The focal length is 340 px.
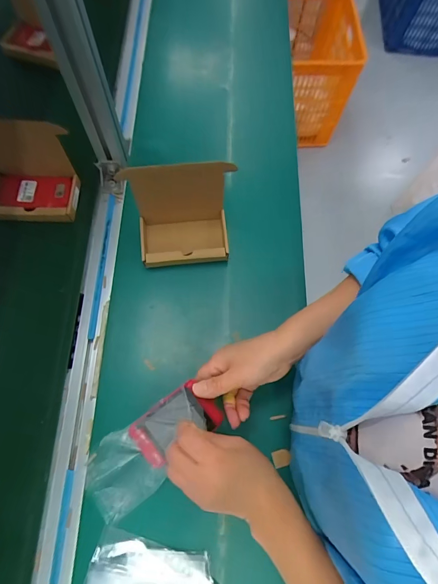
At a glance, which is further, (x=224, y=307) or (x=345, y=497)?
(x=224, y=307)

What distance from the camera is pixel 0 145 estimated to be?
1.722 feet

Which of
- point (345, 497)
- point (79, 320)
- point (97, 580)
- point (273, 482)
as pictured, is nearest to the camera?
point (345, 497)

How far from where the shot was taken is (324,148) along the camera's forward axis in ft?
5.604

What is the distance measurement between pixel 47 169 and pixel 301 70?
120.1 cm

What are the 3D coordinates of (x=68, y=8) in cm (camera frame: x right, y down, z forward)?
(-15.2, -28.5, 34.1)

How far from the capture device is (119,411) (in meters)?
0.471

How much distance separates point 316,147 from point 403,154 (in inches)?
19.43

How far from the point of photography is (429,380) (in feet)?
0.574

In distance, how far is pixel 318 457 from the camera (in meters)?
0.273

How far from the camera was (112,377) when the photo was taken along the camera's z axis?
479mm

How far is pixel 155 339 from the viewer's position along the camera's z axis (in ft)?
1.637

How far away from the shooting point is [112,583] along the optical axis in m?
0.389

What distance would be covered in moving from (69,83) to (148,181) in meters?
0.144

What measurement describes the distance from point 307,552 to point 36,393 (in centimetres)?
37.6

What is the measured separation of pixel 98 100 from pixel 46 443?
17.98 inches

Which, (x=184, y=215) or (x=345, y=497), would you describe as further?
(x=184, y=215)

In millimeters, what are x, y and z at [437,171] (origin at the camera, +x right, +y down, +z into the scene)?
(846, -466, 1310)

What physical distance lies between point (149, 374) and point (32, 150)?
39.0 centimetres

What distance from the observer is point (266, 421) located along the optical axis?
457 millimetres

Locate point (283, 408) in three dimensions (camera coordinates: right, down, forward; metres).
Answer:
(0.088, 0.160, 0.463)

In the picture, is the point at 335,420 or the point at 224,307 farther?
the point at 224,307

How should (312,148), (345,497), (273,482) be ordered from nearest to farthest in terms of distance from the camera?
(345,497) < (273,482) < (312,148)
